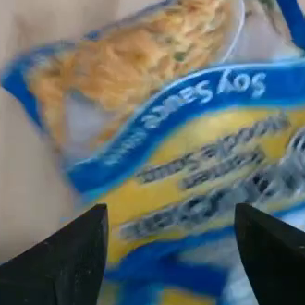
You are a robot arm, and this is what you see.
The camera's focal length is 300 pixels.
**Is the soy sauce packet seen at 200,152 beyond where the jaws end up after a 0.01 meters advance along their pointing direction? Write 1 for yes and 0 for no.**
1

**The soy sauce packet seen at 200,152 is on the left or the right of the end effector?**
Right.

